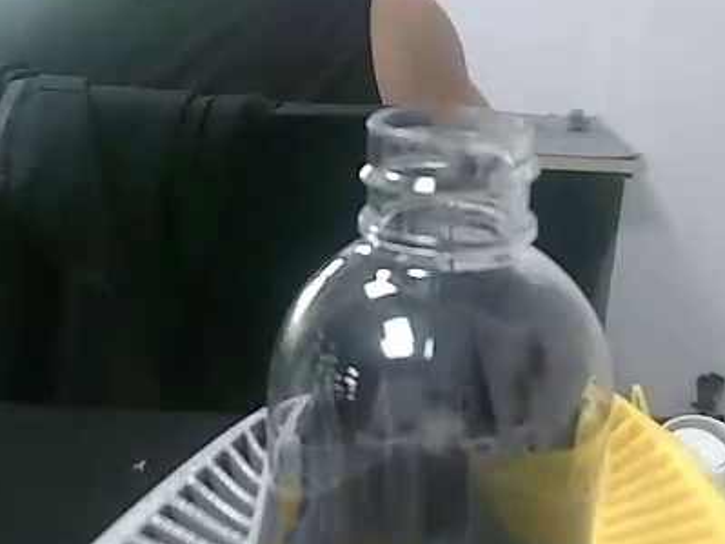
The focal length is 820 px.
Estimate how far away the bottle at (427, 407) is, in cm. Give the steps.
True span: about 4.1 cm
Endpoints: (271, 407), (604, 407)
Apparent span = 604 - 271 = 333 px
Distance from the camera = focal length * true span / apparent span = 820 * 4.1 / 333 = 10.1 cm
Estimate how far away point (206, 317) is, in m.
0.643
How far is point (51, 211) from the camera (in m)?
0.564
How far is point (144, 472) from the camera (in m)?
0.404
